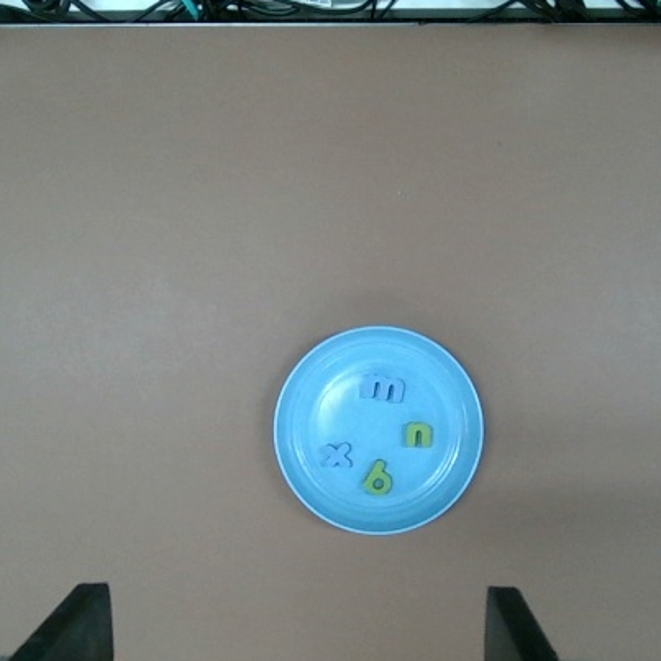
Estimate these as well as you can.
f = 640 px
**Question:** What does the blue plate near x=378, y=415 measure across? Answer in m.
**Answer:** 0.200 metres

